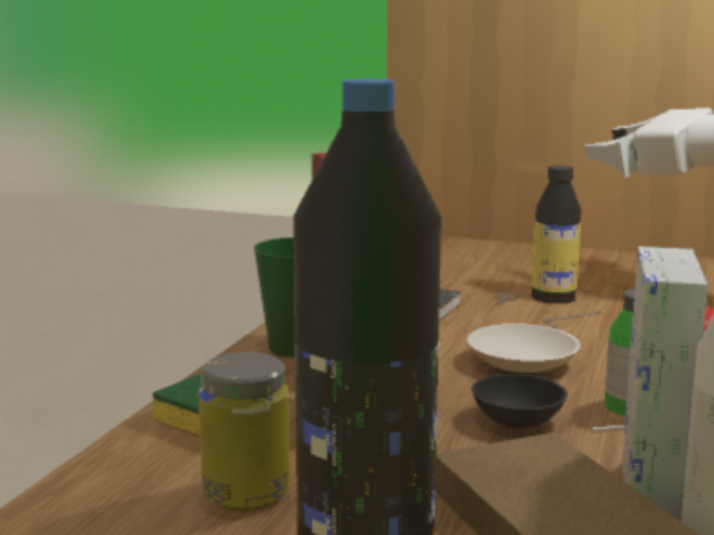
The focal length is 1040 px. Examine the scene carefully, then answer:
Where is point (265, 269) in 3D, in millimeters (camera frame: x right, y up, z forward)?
(-91, -2, 1035)

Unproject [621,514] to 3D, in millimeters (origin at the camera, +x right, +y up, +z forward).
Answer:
(174, -161, 682)

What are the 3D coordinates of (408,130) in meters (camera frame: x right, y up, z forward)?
(0.077, 0.205, 1.559)

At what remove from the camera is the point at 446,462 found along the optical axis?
0.76m

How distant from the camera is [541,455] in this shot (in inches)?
30.21

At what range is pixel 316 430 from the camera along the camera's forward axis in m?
0.62

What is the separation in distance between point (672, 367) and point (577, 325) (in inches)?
18.33

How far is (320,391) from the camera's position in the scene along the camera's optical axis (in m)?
0.61

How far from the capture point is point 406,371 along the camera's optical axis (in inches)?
23.73

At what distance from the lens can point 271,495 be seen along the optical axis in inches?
29.34

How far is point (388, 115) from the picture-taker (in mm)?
592

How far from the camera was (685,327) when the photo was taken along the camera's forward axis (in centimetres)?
68.8

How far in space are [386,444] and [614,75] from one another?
0.97 meters

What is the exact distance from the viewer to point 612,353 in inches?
35.98
